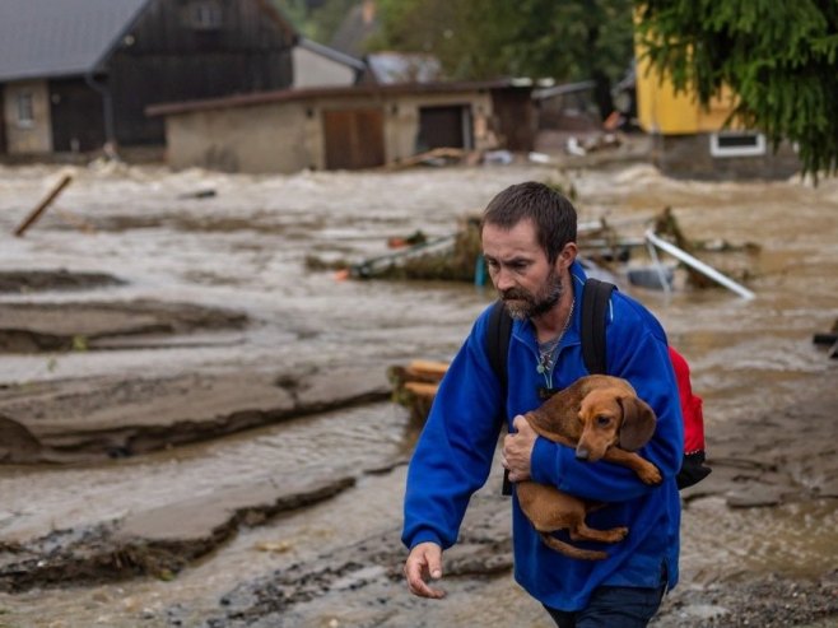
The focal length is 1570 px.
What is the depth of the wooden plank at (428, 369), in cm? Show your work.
Edges: (407, 367), (447, 370)
True size ≈ 25.0 cm
Size in pixels = sqrt((447 - 407)^2 + (370 - 367)^2) = 40 px
Depth = focal length * true size / size in pixels = 1570 * 25.0 / 40 = 981.2 cm
